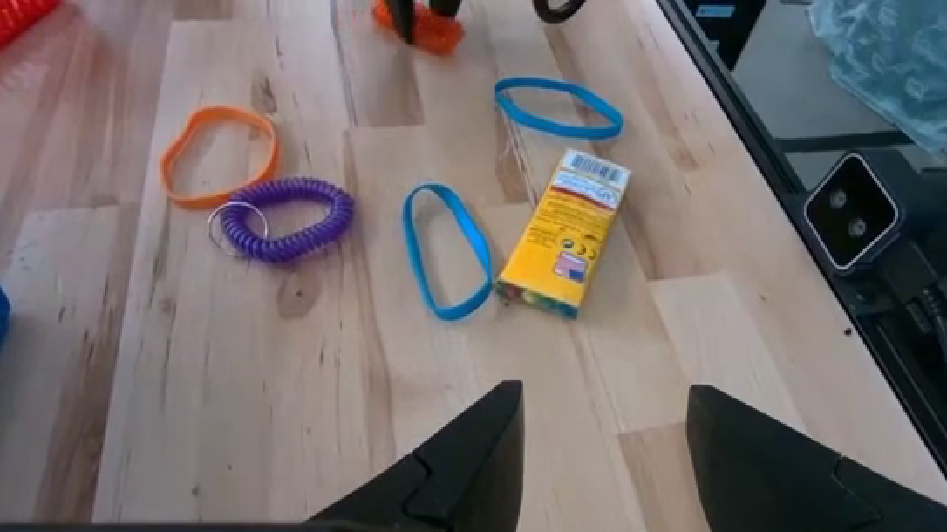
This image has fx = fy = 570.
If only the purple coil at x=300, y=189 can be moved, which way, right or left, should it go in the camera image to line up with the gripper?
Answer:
right
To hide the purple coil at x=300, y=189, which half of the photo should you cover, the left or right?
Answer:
left
